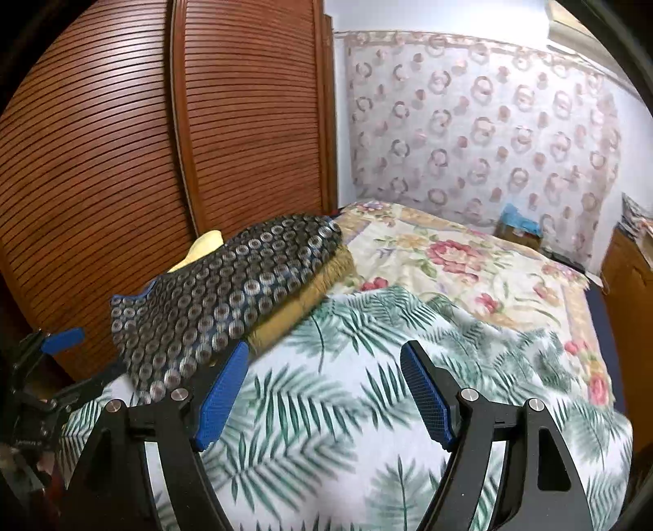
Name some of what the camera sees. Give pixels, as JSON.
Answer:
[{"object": "floral quilt", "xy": [449, 262]}]

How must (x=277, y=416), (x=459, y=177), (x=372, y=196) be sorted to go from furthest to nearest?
(x=372, y=196)
(x=459, y=177)
(x=277, y=416)

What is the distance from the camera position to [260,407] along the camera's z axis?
217mm

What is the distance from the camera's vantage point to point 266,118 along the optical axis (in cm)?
80.7

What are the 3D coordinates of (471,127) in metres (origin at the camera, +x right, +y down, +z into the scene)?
(1.007, -1.031, 1.400)

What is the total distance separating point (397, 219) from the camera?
120.4 centimetres

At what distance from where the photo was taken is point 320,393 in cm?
23.5

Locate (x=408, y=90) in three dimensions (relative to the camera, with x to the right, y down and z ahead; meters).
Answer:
(0.594, -1.354, 1.492)

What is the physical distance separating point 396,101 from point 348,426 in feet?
6.76

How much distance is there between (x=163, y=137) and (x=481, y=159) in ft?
6.12

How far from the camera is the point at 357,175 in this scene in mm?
2116

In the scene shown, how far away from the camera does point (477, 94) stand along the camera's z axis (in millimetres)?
1240

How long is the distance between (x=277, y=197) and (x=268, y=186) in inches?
3.04

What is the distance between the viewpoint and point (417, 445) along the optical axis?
18.5 cm

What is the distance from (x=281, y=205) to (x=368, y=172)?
1260 millimetres

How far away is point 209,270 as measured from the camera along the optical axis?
0.874 feet

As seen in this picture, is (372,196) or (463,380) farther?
(372,196)

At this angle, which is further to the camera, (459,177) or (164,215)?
(459,177)
